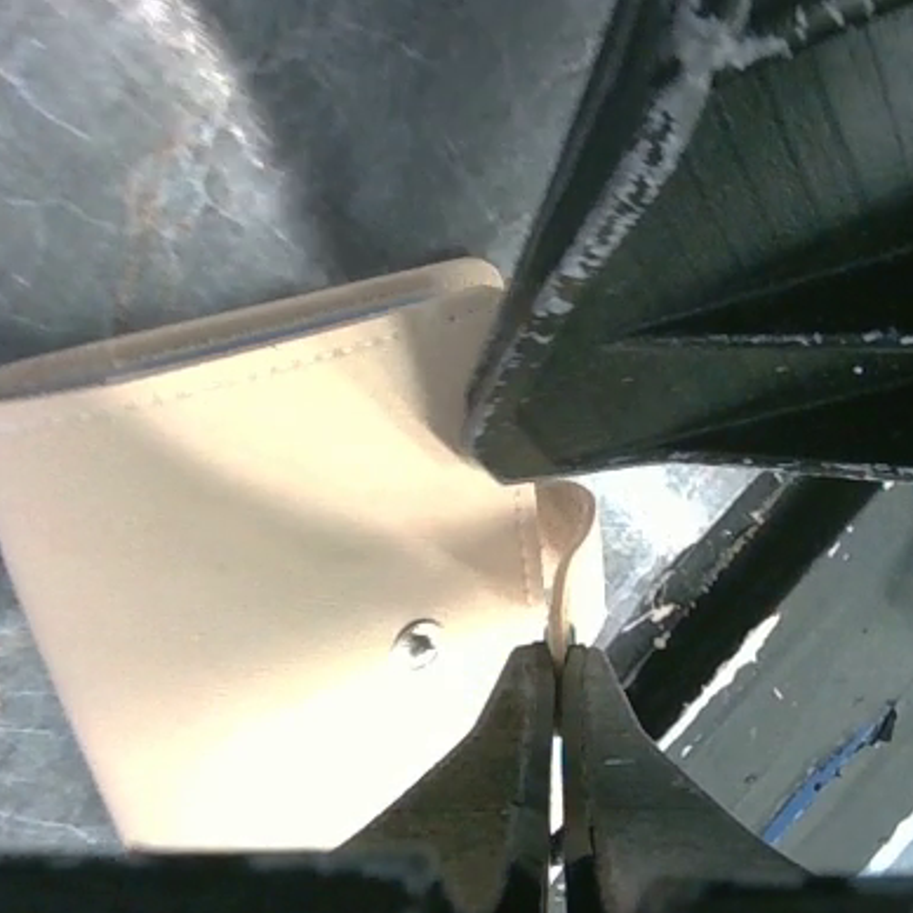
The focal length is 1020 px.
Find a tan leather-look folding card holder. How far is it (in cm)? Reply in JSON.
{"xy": [241, 540], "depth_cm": 13.7}
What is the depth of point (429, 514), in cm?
15.0
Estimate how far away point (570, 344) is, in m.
0.121
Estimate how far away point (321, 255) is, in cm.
14.5
